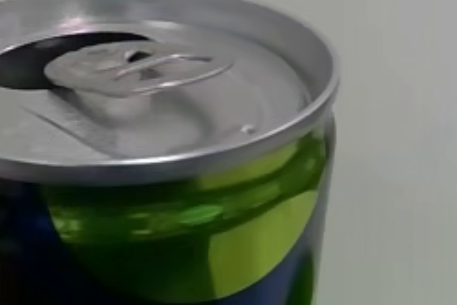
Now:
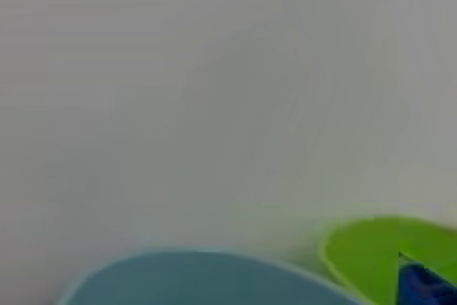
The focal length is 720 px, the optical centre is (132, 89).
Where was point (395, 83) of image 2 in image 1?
[430, 160]
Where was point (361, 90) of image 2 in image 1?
[372, 193]
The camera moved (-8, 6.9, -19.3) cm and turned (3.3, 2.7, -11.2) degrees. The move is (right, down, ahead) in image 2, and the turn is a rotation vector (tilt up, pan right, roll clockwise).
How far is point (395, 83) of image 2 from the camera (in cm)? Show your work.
Match in image 1: (430, 160)
Lens distortion: small
With the camera's turn undone = (430, 160) rotated by (-3.3, -2.7, 11.2) degrees = (371, 253)
Disparity in y = 253 - 83 = 170 px
Pixels from centre = 253 - 89 = 164 px
Depth = (focal length * move down - pixels from centre * move ahead) / disparity = (720 * 6.9 - 164 * (-19.3)) / 170 = (4968 - (-3165.2)) / 170 = 8133.2 / 170 = 47.8 cm
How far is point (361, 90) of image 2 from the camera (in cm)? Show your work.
Match in image 1: (372, 193)
Lens distortion: small
With the camera's turn undone = (372, 193) rotated by (-3.3, -2.7, 11.2) degrees = (309, 275)
Disparity in y = 275 - 90 = 185 px
Pixels from centre = 275 - 89 = 186 px
Depth = (focal length * move down - pixels from centre * move ahead) / disparity = (720 * 6.9 - 186 * (-19.3)) / 185 = (4968 - (-3589.8)) / 185 = 8557.8 / 185 = 46.3 cm
